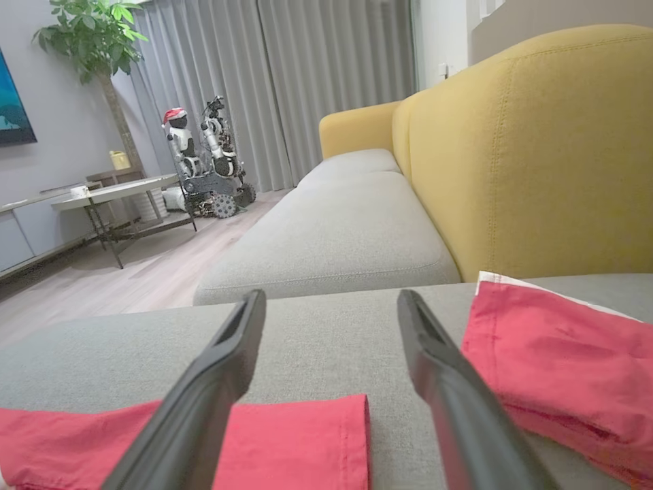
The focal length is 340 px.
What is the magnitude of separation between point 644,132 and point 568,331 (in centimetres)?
39.4

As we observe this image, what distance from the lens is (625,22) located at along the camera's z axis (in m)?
0.608

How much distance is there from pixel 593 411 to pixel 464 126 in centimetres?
53.2

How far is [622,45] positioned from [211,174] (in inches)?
117.72

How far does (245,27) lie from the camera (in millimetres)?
3388

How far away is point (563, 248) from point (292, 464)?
52.0 centimetres

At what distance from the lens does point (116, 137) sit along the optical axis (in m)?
3.133

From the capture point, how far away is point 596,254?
1.700 ft

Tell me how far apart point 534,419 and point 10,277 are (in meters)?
3.205

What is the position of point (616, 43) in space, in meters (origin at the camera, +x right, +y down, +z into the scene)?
(0.385, -0.268, 0.447)

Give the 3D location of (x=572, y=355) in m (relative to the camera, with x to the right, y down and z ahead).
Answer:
(0.176, 0.079, 0.231)

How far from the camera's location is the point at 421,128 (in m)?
1.129

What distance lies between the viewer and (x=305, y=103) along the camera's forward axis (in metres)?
3.551

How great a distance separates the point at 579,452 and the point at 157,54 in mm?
4351

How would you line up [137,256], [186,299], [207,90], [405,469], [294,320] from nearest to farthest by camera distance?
[405,469]
[294,320]
[186,299]
[137,256]
[207,90]

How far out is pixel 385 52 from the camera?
3321 millimetres

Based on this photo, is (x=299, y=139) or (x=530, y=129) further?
(x=299, y=139)

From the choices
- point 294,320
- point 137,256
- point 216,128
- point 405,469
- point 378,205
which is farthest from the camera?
point 216,128

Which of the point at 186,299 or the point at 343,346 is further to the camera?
the point at 186,299

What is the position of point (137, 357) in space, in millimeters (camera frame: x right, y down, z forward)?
(-240, 143, 414)

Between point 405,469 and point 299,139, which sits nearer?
point 405,469

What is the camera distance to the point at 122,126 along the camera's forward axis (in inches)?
122.26

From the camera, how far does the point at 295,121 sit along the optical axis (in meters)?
3.613
